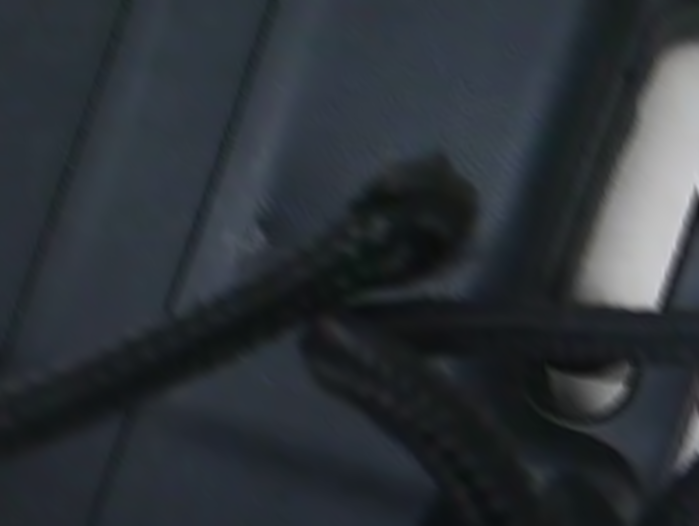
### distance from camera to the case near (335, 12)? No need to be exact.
Approximately 25 cm.

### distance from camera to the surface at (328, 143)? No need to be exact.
Depth: 25 cm.

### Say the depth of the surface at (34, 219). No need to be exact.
About 28 cm from the camera.

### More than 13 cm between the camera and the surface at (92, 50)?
Yes

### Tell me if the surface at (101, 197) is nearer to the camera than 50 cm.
Yes

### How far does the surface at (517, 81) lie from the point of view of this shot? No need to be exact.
I'd estimate 23 cm.

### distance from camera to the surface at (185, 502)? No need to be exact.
The surface at (185, 502) sits about 25 cm away.

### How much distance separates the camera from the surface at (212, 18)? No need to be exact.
I'd estimate 26 cm.

